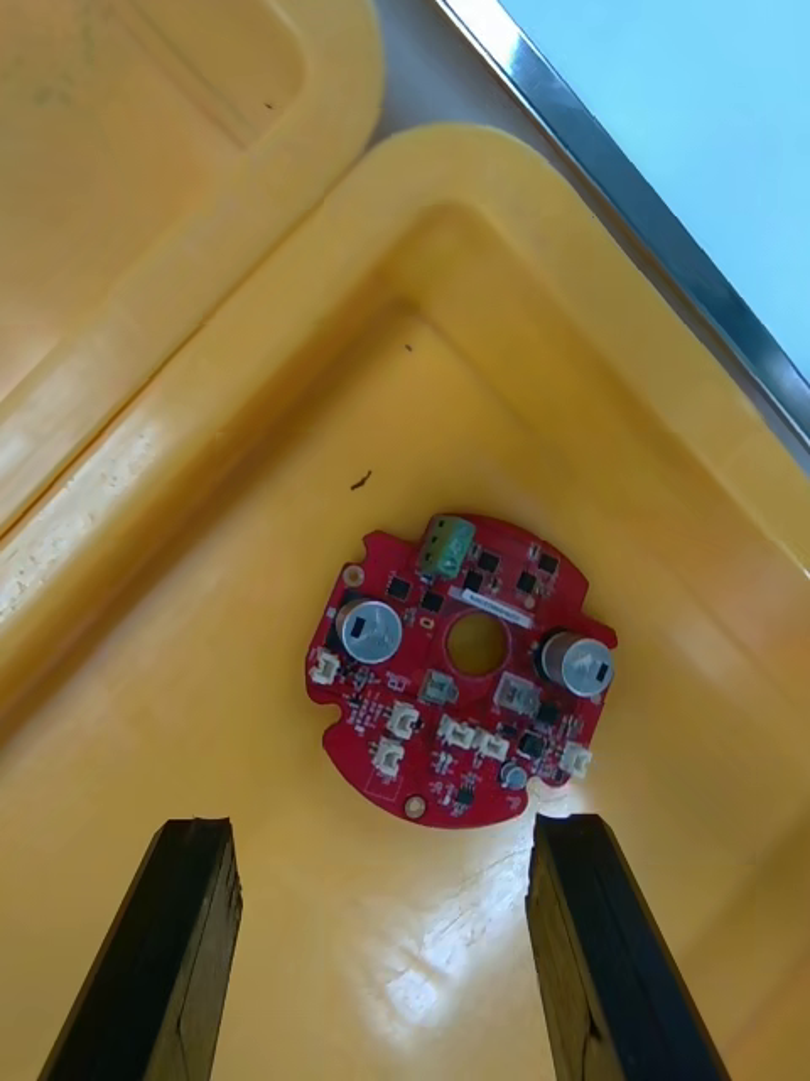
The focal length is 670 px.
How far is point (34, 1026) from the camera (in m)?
0.20
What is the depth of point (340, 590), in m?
0.19
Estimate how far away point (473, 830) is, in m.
0.21
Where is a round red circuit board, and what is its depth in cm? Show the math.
Position in the image: (461, 668)
Edge pixels: (417, 821), (498, 521)
Apparent span = √((498 − 417)² + (821 − 521)²) = 311 px
Physical span ≈ 9.0 cm
Depth = focal length × physical span / apparent span = 670 × 9.0 / 311 = 19.4 cm
